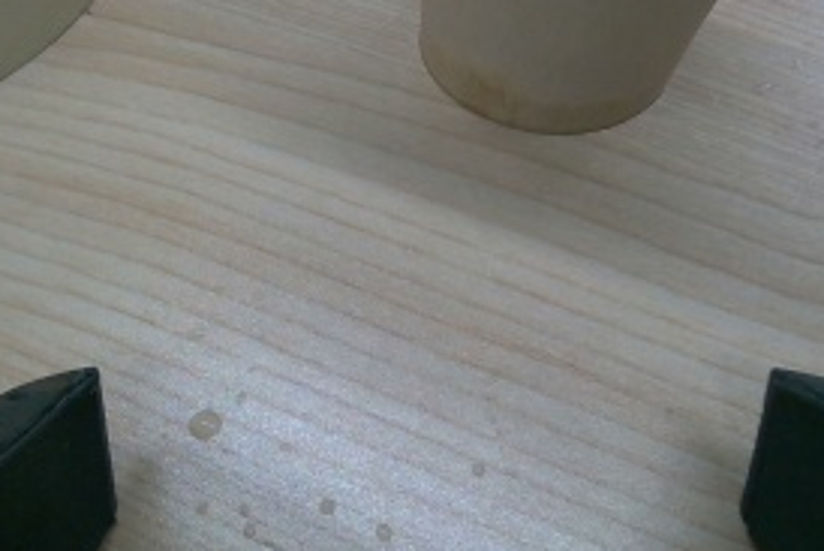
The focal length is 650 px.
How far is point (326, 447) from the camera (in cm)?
10.4
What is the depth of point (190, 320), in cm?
11.3
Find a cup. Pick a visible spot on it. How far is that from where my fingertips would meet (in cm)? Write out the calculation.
Where the fingertips would meet: pixel (419, 399), depth ≈ 11.2 cm
Cup: pixel (554, 58), depth ≈ 11.5 cm
Forward = object depth - fingertip depth = 11.5 - 11.2 = 0.3 cm
Right of the fingertips ≈ 2.4 cm
Down from the fingertips ≈ -6.0 cm
Distance = √(forward² + right² + down²) = √(0.3² + 2.4² + (-6.0)²) = 6.5 cm
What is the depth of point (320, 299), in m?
0.115
